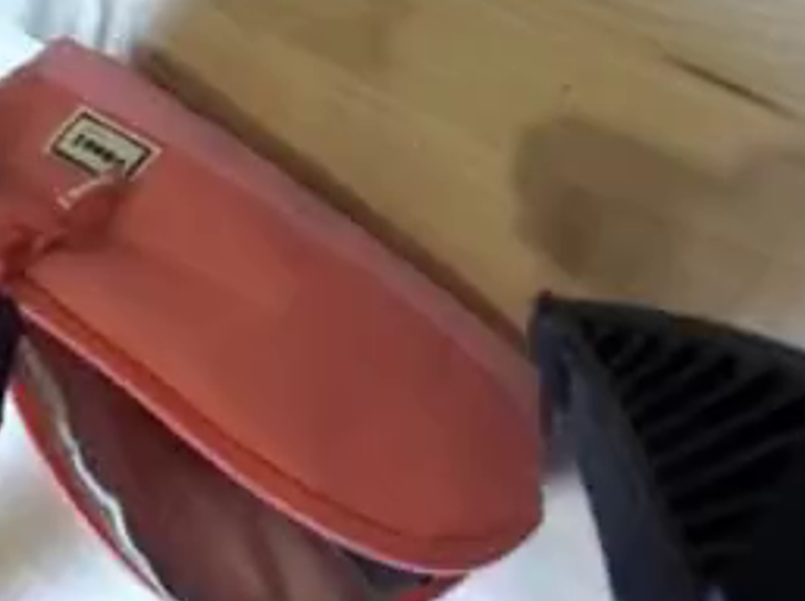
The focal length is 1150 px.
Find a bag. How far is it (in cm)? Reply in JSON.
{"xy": [274, 402], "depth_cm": 31.0}
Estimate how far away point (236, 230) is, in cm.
35.0
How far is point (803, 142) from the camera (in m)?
0.296
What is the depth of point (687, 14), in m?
0.307
